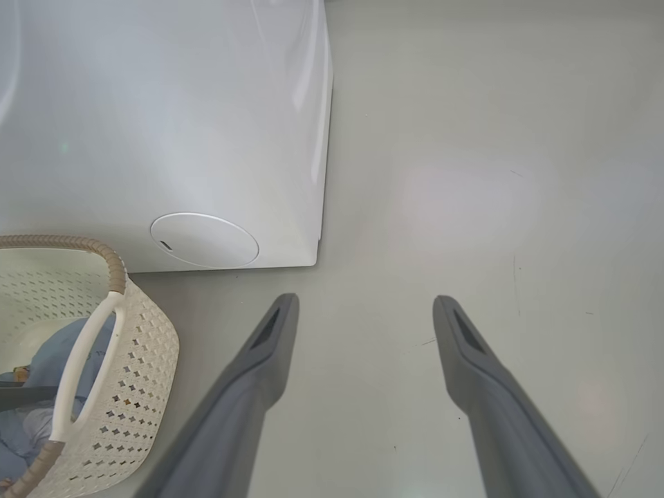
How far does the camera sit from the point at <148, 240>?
around 14.1 in
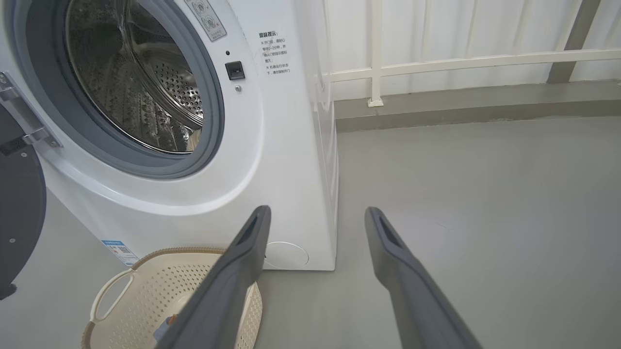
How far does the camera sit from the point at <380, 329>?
around 17.2 in
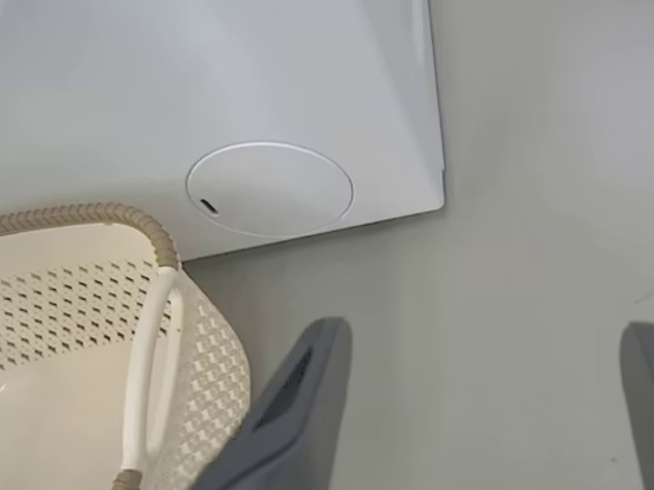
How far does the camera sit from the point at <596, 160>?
around 18.1 in
